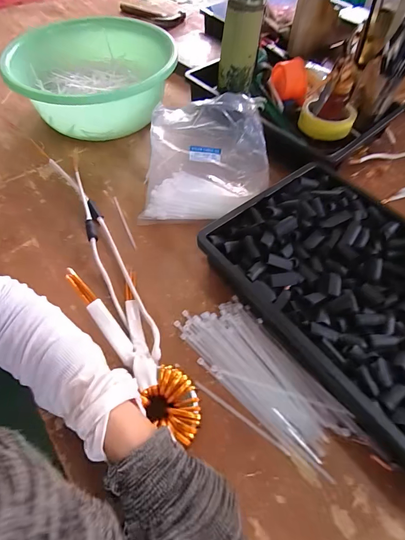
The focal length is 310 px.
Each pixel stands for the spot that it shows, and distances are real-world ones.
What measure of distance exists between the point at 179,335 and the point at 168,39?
0.587 meters

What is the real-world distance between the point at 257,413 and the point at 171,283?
188 millimetres

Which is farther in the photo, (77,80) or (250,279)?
(77,80)

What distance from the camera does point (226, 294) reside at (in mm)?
415

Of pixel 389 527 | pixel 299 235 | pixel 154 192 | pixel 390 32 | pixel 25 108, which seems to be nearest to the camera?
pixel 389 527

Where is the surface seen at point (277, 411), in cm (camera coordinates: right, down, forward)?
(8.0, 15.1, 34.7)

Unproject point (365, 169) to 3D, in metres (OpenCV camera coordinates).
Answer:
(0.295, -0.183, 0.549)

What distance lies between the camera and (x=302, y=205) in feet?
1.372

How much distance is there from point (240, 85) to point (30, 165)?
1.384 ft

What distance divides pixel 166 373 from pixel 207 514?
0.125m

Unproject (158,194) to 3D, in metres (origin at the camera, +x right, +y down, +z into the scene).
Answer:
(-0.070, -0.122, 0.479)

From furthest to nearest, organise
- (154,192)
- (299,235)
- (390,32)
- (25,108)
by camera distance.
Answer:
(25,108)
(390,32)
(154,192)
(299,235)

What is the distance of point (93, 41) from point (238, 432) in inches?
29.82

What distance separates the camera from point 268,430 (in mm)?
341

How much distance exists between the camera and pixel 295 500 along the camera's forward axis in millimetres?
314

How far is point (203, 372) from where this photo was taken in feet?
1.208

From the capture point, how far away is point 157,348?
1.127 feet

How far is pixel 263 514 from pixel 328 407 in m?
0.118

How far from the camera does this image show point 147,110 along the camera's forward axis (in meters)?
0.562

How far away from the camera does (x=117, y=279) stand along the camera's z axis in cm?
41.7

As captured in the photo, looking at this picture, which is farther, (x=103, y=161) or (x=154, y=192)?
(x=103, y=161)

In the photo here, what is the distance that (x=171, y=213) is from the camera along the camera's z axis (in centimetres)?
47.4

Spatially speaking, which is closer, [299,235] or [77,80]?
[299,235]
